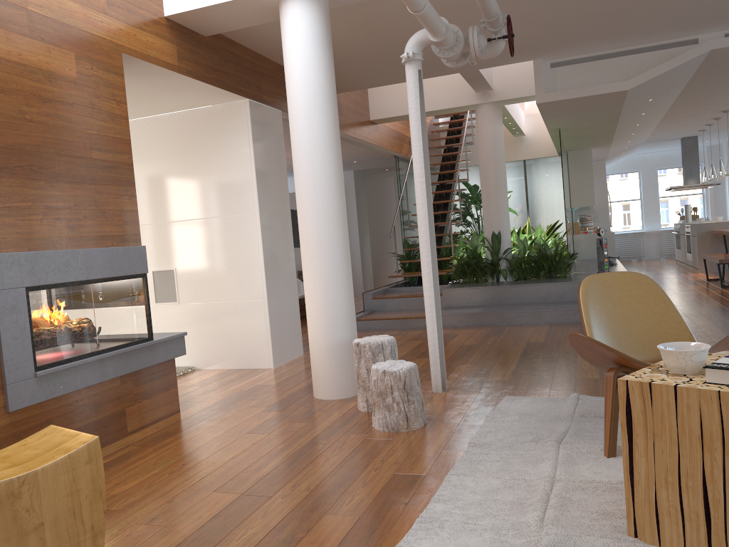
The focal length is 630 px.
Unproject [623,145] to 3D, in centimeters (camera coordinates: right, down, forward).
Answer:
(474, -234, 1157)

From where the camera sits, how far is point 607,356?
8.99ft

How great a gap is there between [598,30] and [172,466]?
16.5ft

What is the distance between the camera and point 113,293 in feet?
11.9

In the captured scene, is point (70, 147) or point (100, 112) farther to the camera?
point (100, 112)

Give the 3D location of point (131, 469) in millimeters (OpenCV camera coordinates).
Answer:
(-1135, 955, 3075)

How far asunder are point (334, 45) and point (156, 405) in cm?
332

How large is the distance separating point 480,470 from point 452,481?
0.52ft

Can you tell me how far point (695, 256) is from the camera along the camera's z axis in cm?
1084

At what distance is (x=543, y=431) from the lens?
10.2ft

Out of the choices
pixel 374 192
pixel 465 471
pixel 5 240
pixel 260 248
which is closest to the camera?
pixel 465 471

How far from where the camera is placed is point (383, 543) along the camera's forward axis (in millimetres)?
2114

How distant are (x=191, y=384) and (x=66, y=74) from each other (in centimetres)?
254

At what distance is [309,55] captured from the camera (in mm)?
4005

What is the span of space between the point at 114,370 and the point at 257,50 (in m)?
3.10

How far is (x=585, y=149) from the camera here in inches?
428

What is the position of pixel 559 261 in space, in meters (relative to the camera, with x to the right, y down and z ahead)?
(2.33, -0.14, 7.57)

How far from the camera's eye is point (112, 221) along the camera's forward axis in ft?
12.0

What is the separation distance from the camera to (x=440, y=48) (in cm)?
401

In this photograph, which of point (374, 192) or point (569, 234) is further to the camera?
point (374, 192)

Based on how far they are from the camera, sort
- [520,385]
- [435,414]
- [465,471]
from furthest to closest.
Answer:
[520,385], [435,414], [465,471]

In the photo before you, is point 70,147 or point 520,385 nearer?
point 70,147

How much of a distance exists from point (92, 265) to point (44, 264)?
322mm
